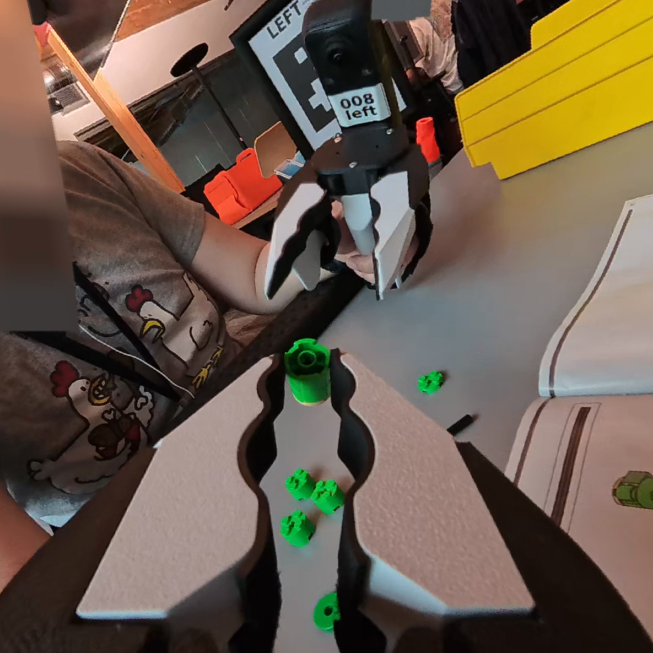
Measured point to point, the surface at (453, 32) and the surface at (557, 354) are 3466 mm apart.
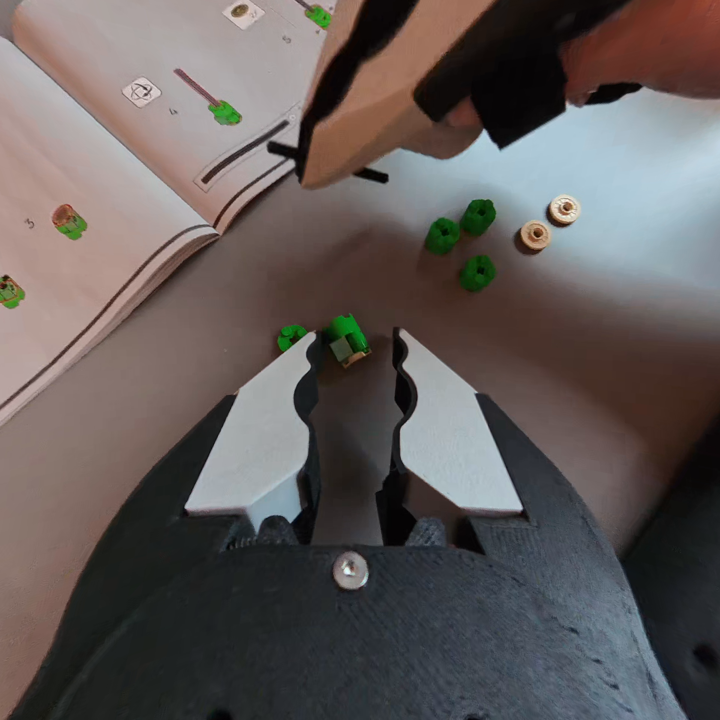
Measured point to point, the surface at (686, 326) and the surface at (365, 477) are 191 mm apart.
